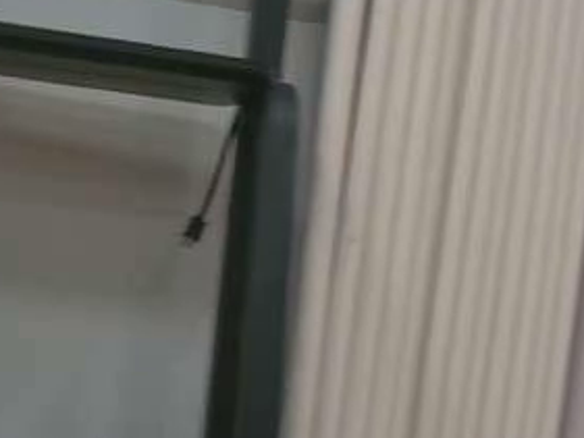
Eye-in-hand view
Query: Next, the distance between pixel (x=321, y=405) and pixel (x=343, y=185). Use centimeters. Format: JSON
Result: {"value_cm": 27}
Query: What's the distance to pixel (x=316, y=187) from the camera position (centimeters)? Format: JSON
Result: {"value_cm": 99}
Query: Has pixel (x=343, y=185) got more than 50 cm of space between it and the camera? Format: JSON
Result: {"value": true}
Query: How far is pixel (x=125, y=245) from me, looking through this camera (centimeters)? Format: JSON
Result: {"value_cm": 106}
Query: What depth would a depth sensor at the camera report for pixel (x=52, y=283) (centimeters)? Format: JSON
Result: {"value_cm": 103}
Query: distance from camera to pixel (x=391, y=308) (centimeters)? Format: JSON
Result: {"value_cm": 101}
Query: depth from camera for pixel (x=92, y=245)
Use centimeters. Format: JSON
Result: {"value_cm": 104}
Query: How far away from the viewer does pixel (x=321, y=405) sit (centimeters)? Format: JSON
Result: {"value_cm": 99}
